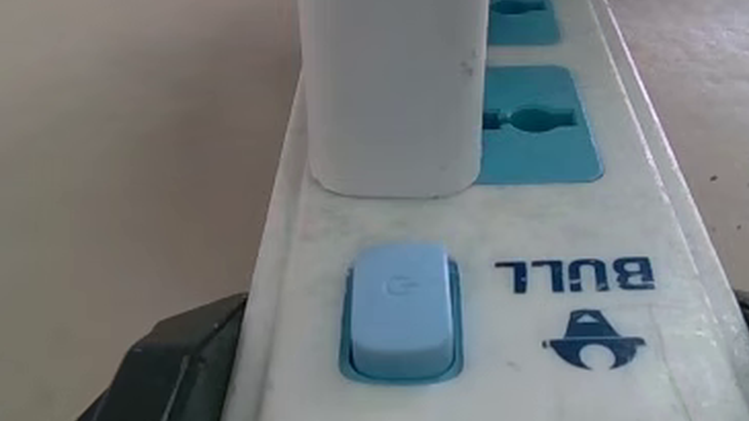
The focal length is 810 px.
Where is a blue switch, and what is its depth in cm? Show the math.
Position in the image: (403, 329)
Edges: (347, 313), (456, 313)
Size in pixels = 456 − 347 = 109 px
True size ≈ 1.2 cm
Distance from the camera = focal length × true size ÷ size in pixels = 810 × 1.2 ÷ 109 = 8.9 cm
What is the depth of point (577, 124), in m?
0.120
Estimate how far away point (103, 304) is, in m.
0.138
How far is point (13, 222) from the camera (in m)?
0.156
